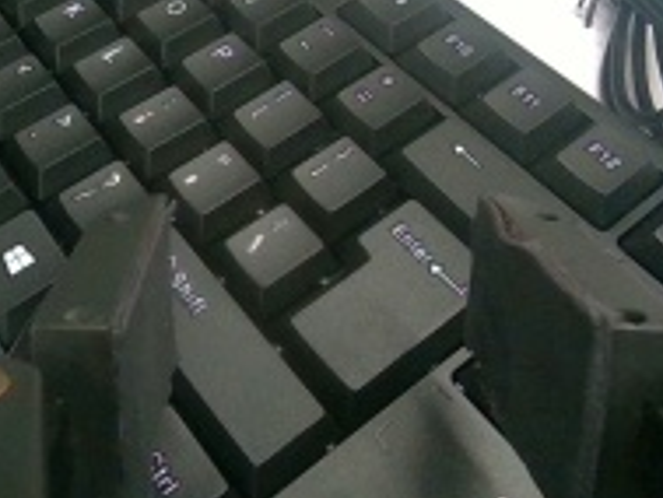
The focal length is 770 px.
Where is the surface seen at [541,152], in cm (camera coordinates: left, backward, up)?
(-4.0, -15.2, 1.9)

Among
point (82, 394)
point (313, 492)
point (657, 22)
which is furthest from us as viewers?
point (657, 22)

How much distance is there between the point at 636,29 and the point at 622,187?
0.223 feet

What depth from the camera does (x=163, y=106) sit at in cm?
15.2

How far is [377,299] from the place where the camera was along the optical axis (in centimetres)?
13.1

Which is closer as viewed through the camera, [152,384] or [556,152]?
[152,384]

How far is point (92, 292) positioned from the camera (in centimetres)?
7.6

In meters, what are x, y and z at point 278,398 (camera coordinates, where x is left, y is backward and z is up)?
(0.009, -0.122, -0.024)

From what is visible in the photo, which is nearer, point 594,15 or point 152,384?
point 152,384

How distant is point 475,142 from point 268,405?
6.5 centimetres

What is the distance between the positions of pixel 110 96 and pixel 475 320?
93mm

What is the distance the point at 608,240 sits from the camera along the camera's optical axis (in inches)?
5.64

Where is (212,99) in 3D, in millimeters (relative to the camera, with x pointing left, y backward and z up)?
(25, -154, 31)

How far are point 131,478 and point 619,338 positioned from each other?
49 millimetres

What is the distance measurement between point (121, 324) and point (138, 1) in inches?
4.74

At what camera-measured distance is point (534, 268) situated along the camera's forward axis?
0.083m

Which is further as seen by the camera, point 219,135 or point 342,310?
point 219,135

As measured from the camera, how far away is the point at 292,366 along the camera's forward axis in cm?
13.0

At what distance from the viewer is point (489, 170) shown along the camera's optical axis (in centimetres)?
14.5

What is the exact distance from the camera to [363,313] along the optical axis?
0.130m

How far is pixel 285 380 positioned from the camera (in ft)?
0.407

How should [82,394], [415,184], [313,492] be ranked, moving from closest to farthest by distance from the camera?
[82,394], [313,492], [415,184]

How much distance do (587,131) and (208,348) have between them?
0.085 meters
